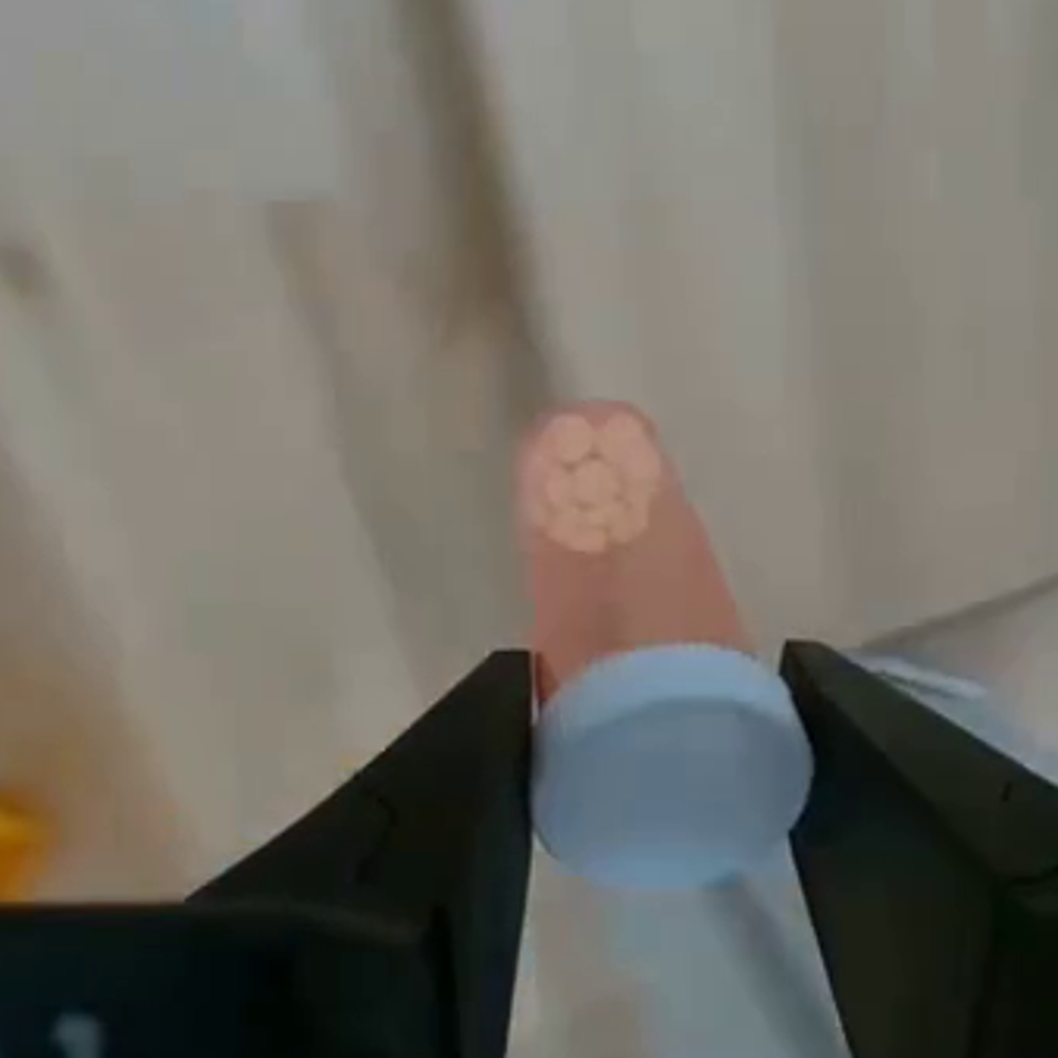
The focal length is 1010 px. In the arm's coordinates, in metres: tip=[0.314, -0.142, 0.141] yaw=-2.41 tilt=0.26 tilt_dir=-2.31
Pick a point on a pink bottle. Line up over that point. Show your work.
Pink bottle: pixel (596, 546)
Where the gripper would land: (644, 689)
Error right in the picture ≈ -0.004 m
Error up in the picture ≈ 0.014 m
Picture right, in the arm's axes = (cos(yaw), sin(yaw)) = (cos(-2.41), sin(-2.41)) = (-0.744, -0.668)
Picture up, in the arm's axes = (-sin(yaw), cos(yaw)) = (0.668, -0.744)
Move = error right × picture right + error up × picture up = -0.004 × (-0.744, -0.668) + 0.014 × (0.668, -0.744) = (0.012, -0.008) m
New position = tip + move = (0.314, -0.142) + (0.012, -0.008) = (0.326, -0.150) m
Length of the move = √(0.012² + (-0.008)²) = 0.014 m
Already lined up (within 0.02 m)? 0.014 < 0.02, so yes
